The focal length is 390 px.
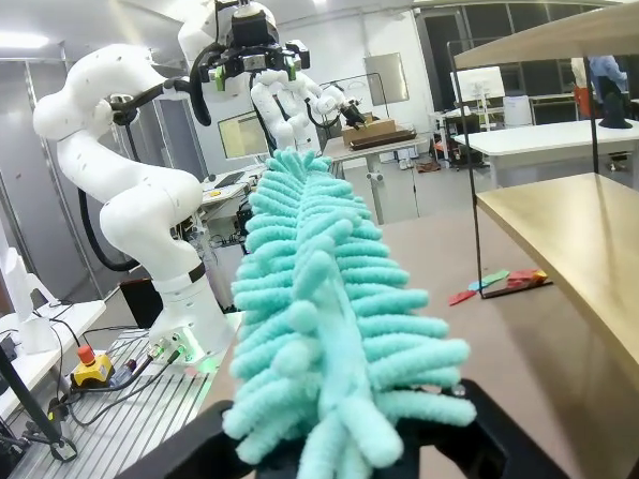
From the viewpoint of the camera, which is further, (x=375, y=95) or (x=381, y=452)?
(x=375, y=95)

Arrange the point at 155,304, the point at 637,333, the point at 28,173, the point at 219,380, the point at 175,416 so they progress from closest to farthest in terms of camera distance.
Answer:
1. the point at 637,333
2. the point at 219,380
3. the point at 175,416
4. the point at 155,304
5. the point at 28,173

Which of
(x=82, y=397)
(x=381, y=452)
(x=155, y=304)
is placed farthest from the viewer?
(x=155, y=304)

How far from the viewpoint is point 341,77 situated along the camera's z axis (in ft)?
18.139

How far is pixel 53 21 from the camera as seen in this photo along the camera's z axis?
2.239m

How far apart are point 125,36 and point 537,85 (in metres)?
6.402

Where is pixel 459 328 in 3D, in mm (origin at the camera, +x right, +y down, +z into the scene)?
(190, 120, 491)

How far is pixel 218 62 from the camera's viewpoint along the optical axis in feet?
1.589

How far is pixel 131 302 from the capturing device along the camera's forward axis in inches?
82.74

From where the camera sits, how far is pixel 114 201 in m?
0.644

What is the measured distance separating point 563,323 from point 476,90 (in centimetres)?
515.7

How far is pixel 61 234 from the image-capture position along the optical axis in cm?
310.2

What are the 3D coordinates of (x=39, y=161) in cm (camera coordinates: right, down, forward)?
(-251.7, -71.8, 277.6)

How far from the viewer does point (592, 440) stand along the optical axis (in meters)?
0.261

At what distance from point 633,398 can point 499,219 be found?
25.5 cm

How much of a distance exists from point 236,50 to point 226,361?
45.6cm

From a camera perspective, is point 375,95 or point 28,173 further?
point 375,95

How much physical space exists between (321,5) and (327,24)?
477 millimetres

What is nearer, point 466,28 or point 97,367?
point 97,367

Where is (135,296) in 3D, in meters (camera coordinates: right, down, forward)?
(-1.085, 0.332, 2.085)

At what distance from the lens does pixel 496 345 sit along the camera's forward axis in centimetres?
43.5

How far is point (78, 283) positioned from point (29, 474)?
3.347m

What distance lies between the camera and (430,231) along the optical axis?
81.8cm
